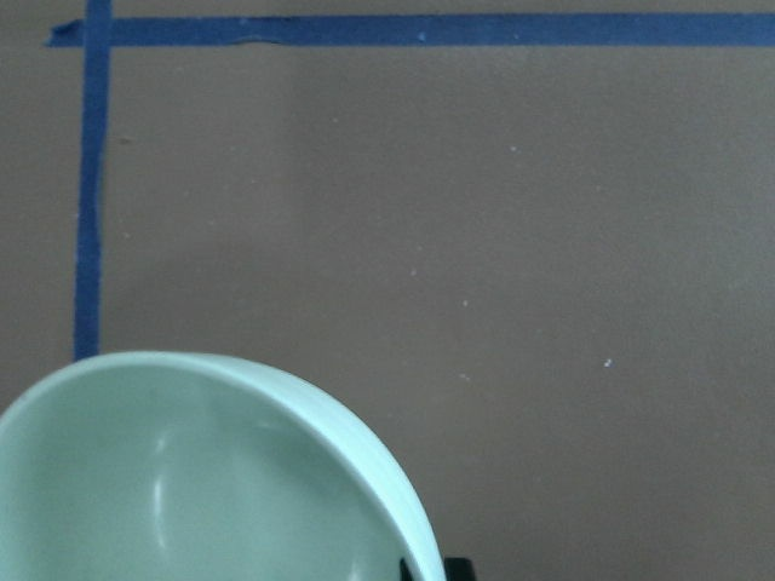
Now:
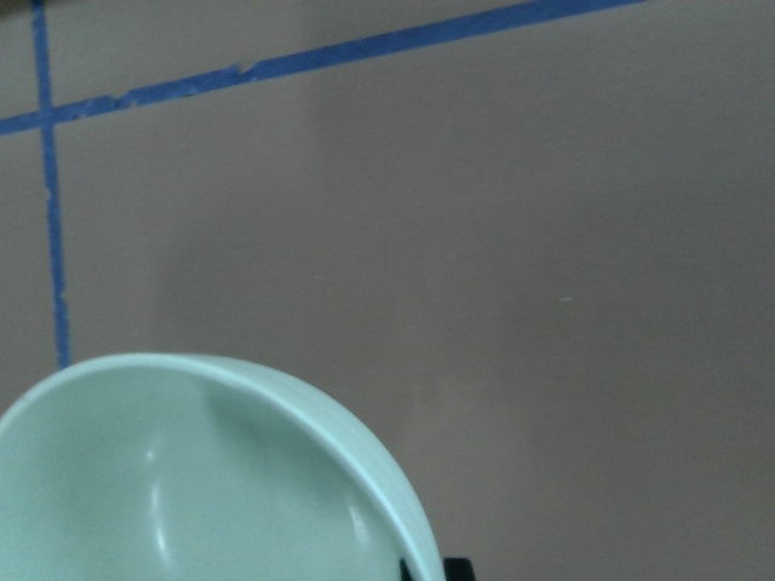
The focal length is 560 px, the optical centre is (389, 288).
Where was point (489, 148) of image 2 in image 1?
out of view
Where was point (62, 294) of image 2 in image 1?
out of view
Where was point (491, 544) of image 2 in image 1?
out of view
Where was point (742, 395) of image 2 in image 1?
out of view
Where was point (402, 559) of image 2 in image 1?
moved
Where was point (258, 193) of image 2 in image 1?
out of view
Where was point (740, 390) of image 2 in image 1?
out of view
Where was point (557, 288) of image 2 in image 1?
out of view
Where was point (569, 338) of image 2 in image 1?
out of view
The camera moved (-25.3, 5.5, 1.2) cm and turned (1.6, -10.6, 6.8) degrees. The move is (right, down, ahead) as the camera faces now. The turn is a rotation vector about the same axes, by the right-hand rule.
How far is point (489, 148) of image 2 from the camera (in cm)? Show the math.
In image 1: out of view, so can't triangulate
Estimated depth: about 24.8 cm
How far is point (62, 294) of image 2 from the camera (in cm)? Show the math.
In image 1: out of view, so can't triangulate
Estimated depth: about 32.3 cm
